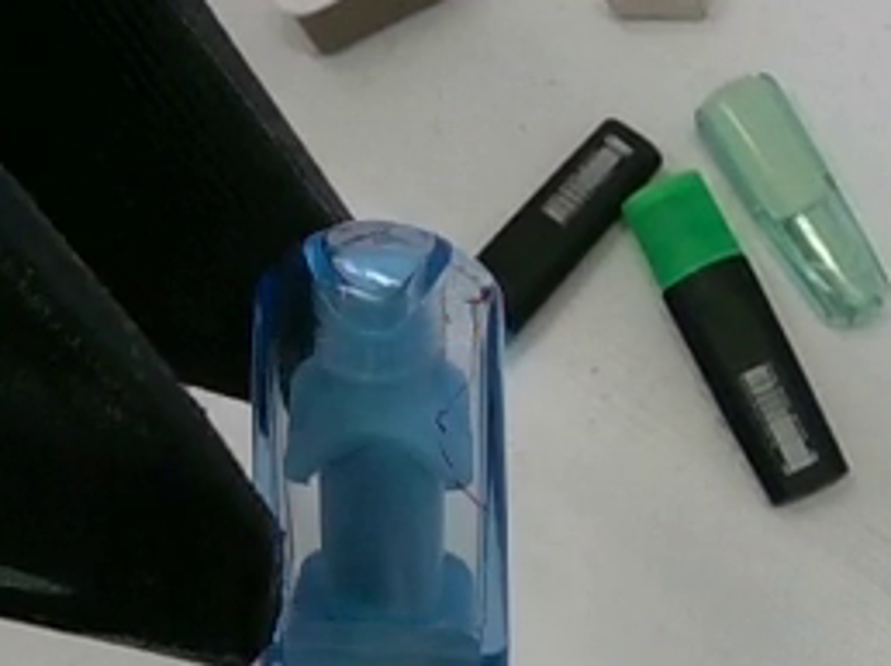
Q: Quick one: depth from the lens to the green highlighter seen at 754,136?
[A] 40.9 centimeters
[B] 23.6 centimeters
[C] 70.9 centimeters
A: [A] 40.9 centimeters
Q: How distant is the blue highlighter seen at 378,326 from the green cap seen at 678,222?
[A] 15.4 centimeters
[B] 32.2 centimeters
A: [B] 32.2 centimeters
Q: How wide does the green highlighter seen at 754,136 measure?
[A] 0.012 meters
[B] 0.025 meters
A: [B] 0.025 meters
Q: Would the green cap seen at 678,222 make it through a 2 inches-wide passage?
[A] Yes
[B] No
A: [A] Yes
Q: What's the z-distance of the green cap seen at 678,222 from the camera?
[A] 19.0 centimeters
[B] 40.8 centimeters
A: [B] 40.8 centimeters
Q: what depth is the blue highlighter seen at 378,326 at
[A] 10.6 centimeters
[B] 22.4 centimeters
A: [A] 10.6 centimeters
